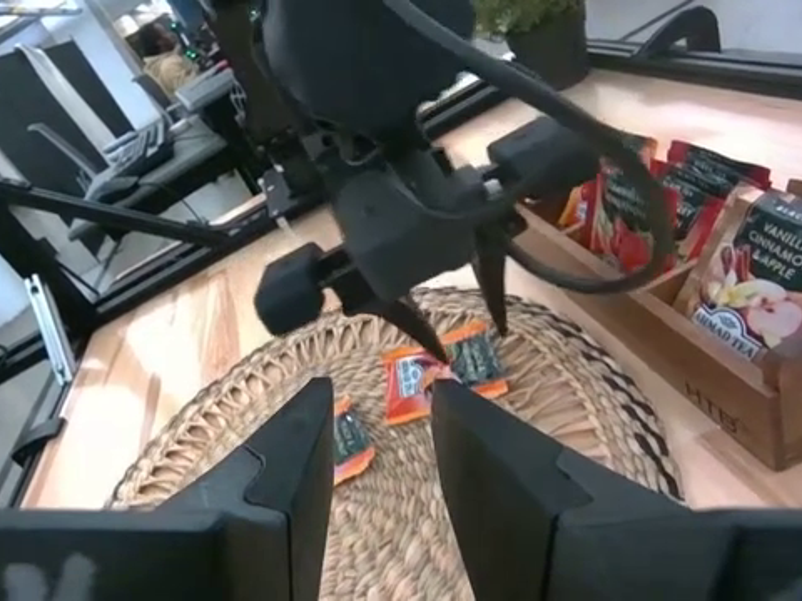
Tool tip moves 60 mm along its heading. Still short of the small brown wooden tray at (730, 359) afterwards? Format: JSON
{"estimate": true}
Give the horizontal offset in the image from the fingertips to the small brown wooden tray at (730, 359). (in millimetres) Format: JSON Count right as positive.
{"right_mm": 145}
